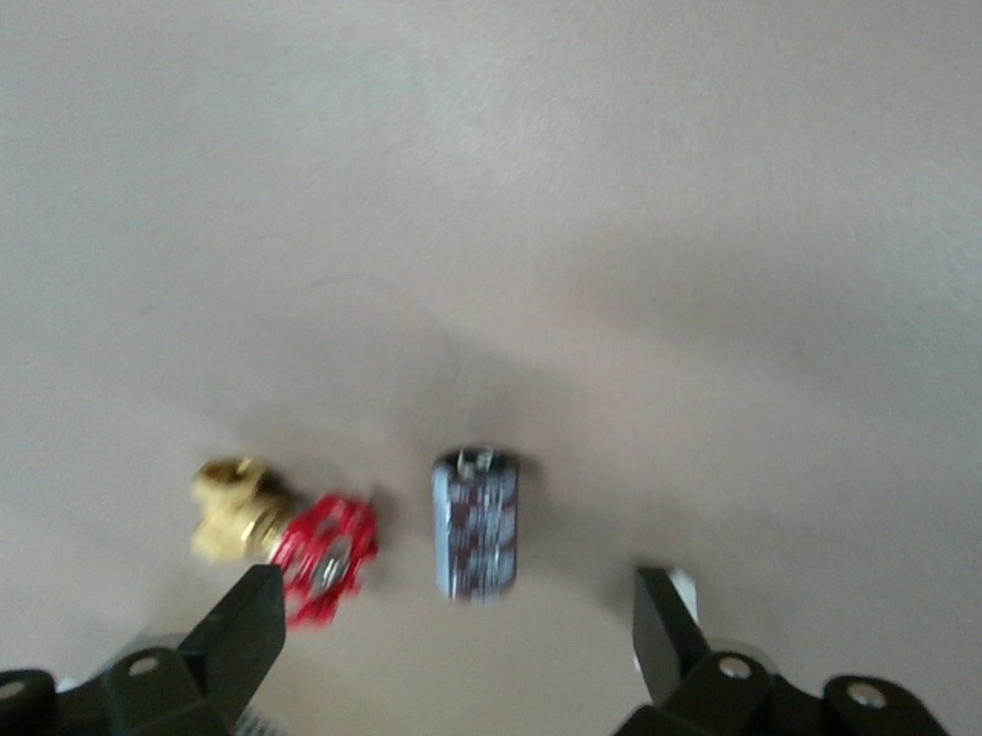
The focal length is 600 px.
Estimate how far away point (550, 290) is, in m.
0.197
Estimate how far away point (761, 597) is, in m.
0.208
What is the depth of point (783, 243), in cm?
17.6
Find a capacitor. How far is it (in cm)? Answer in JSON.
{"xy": [477, 523], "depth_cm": 20.0}
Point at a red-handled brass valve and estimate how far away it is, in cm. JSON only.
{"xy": [289, 542], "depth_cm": 19.8}
